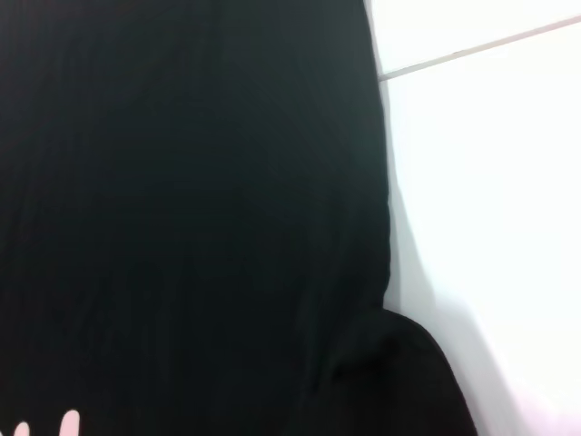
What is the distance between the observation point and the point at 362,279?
0.830ft

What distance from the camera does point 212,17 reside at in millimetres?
400

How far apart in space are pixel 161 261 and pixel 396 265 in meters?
0.140

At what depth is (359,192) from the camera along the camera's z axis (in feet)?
0.905

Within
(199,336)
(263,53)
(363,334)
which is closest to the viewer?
(363,334)

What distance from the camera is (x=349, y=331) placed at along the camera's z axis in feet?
0.802

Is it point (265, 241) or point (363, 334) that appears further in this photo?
point (265, 241)

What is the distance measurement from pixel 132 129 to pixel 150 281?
125mm

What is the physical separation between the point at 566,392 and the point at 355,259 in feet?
0.333

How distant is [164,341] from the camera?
11.40 inches

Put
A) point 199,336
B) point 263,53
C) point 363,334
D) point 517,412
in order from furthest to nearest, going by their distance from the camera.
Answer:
point 263,53 → point 199,336 → point 363,334 → point 517,412

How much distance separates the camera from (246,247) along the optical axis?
293 millimetres

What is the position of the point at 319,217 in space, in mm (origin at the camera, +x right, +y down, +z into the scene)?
(12, -1, 280)

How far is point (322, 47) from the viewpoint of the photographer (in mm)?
335

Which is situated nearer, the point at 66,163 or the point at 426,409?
the point at 426,409

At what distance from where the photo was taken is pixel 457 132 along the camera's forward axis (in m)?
0.266

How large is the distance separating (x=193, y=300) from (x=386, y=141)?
13.1cm

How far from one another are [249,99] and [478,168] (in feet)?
0.505

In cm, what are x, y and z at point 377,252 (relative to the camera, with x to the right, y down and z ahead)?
(3.8, 1.6, 25.6)

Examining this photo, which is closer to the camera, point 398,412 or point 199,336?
point 398,412

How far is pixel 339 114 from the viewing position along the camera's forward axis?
30.5 centimetres

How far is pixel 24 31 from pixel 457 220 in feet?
1.548

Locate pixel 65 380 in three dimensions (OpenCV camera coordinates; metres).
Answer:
(-0.128, 0.089, 0.309)
